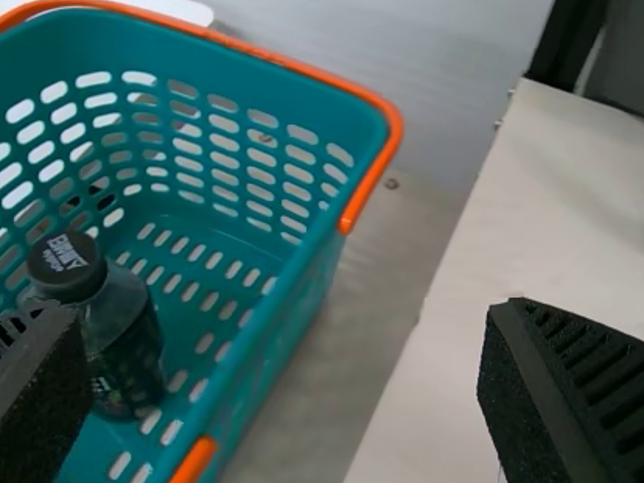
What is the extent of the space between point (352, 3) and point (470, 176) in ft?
0.879

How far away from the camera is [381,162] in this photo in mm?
330

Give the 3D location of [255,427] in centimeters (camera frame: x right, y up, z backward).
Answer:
(-4.9, -13.8, -44.6)

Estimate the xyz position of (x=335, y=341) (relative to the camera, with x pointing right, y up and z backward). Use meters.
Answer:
(0.011, -0.082, -0.494)

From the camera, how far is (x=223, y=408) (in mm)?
264

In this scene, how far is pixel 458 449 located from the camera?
0.303 meters

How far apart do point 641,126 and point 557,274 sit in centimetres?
17.1

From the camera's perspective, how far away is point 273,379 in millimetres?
422

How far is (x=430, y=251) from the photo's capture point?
0.555m

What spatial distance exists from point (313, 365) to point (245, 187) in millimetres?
156

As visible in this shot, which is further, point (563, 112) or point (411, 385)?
point (563, 112)

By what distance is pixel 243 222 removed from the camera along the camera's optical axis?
533 mm

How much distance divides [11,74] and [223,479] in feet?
1.007

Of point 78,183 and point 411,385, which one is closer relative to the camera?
point 411,385

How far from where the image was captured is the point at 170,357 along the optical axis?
47.5 centimetres

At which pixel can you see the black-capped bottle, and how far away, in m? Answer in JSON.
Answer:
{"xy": [119, 338], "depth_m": 0.353}

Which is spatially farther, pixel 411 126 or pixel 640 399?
pixel 411 126

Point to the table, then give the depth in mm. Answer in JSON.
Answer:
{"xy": [450, 413], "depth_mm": 314}

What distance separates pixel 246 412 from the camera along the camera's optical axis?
361 millimetres

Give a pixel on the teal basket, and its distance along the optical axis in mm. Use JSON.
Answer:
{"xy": [125, 47], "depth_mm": 445}
